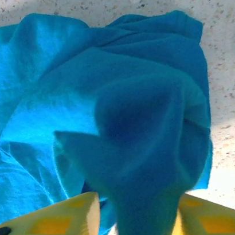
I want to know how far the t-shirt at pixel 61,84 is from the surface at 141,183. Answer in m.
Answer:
0.072 m
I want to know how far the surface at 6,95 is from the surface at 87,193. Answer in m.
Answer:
0.111 m
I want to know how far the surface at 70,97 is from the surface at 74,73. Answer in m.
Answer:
0.017 m
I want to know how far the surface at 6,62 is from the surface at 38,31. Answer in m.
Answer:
0.030 m
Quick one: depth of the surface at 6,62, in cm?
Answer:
15.5 cm
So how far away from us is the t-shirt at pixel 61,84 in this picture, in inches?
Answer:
5.0 in
